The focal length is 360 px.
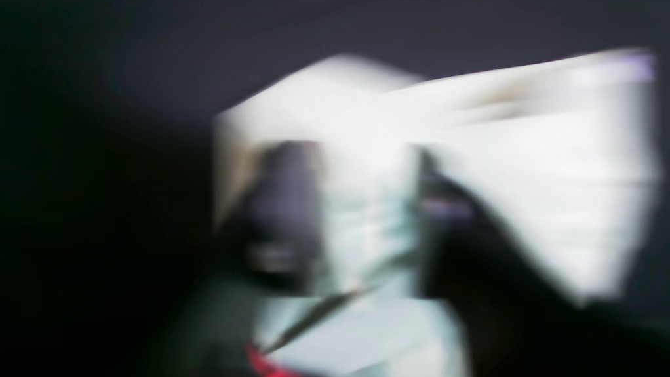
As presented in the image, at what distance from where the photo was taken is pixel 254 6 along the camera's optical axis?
208mm

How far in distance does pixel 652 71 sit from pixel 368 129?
17.1 centimetres

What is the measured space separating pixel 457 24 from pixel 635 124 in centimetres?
12.0

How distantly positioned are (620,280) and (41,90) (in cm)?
38.4

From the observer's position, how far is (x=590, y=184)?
20.9cm

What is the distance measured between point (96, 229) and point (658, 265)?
367 millimetres

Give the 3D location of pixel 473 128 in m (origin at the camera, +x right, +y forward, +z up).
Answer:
(0.069, 0.175, 0.029)

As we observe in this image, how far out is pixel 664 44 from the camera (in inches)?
7.42

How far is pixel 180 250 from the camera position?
22.7cm

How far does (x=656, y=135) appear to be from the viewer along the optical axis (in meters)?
0.199

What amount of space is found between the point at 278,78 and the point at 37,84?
5.92 inches

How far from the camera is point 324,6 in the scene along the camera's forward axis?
0.667 ft

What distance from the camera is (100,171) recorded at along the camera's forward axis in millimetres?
238

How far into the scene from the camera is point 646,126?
19.9cm

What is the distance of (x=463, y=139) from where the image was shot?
6.63 inches

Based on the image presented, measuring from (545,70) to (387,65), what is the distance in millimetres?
91

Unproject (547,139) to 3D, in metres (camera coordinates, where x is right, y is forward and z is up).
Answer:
(0.127, 0.207, 0.029)

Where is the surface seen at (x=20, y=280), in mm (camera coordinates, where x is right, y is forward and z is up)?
(-218, 260, -64)
